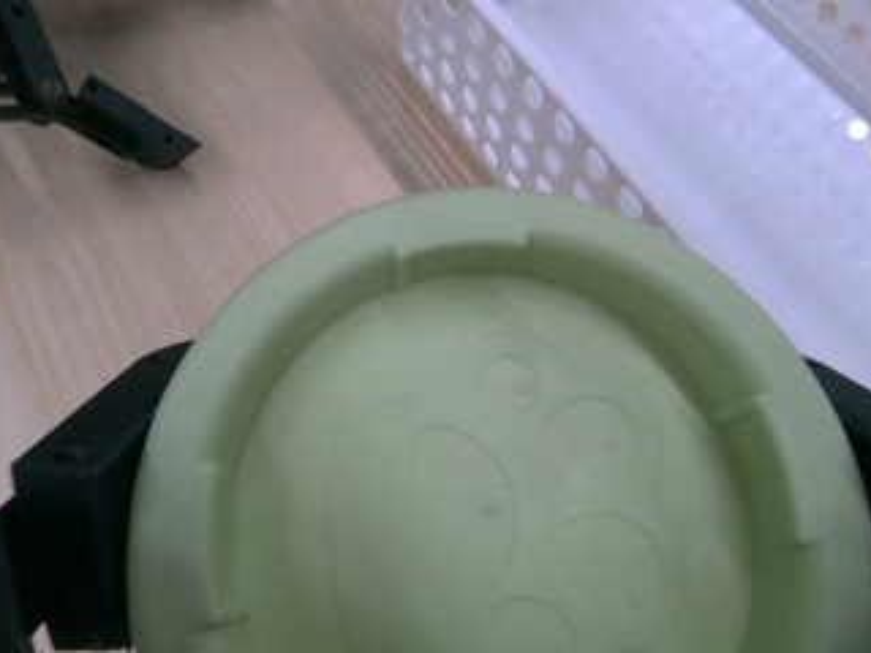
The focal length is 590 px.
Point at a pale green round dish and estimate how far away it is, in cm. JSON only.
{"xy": [499, 453], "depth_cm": 7.1}
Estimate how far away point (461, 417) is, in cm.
7.2
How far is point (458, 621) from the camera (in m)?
0.07
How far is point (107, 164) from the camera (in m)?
0.23
